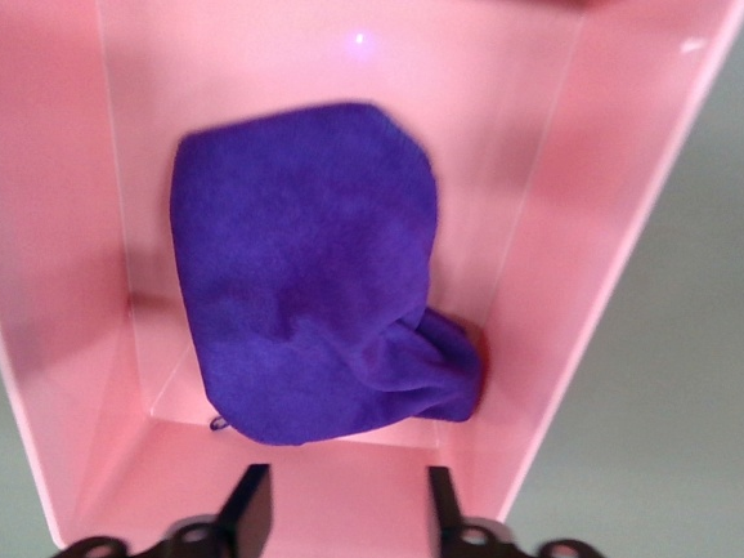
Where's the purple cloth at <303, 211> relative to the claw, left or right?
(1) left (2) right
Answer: (1) left
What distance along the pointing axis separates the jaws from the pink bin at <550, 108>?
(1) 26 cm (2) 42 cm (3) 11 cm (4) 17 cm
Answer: (3) 11 cm
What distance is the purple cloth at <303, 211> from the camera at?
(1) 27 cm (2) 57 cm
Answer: (1) 27 cm
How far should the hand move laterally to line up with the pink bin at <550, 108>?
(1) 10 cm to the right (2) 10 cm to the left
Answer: (1) 10 cm to the right
